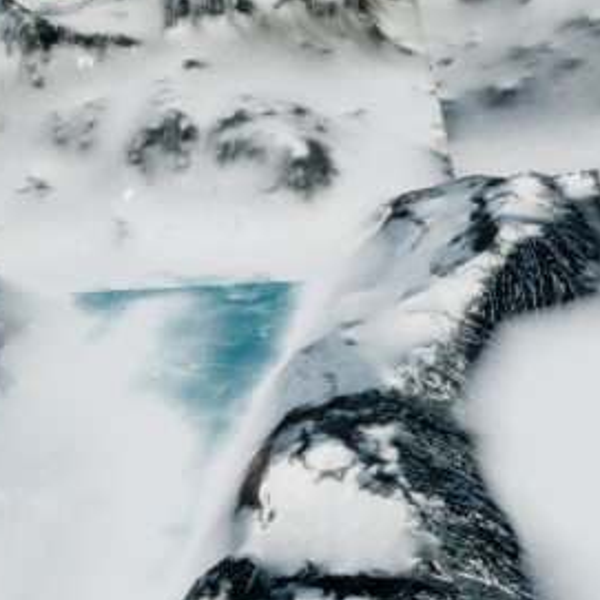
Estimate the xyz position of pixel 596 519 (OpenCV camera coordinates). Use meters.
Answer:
(1.05, 0.78, 2.50)

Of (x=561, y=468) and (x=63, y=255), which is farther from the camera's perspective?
(x=63, y=255)

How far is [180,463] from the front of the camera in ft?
9.58

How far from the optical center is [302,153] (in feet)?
13.9

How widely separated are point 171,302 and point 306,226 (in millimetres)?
877

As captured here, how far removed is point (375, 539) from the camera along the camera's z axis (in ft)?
6.47

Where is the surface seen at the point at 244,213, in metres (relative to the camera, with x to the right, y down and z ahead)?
(-0.33, -0.50, 4.17)

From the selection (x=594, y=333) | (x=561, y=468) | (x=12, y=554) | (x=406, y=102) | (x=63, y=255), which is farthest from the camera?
(x=406, y=102)

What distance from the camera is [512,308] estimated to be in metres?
3.17

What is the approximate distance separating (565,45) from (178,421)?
3.76 m

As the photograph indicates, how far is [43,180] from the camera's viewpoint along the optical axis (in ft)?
14.7

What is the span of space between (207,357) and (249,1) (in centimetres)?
307

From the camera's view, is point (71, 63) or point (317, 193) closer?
point (317, 193)

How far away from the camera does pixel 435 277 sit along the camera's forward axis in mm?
3302

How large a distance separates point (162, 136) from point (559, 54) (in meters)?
2.74

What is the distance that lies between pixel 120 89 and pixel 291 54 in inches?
49.4

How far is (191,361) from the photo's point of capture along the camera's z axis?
3.53 m

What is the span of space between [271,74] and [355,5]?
3.47 feet

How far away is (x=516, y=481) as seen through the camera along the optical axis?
101 inches

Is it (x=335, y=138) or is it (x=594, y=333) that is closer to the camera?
(x=594, y=333)

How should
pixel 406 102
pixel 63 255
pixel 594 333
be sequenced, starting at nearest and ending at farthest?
1. pixel 594 333
2. pixel 63 255
3. pixel 406 102

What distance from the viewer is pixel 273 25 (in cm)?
533

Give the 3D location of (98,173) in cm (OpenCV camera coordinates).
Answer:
(-128, -79, 450)
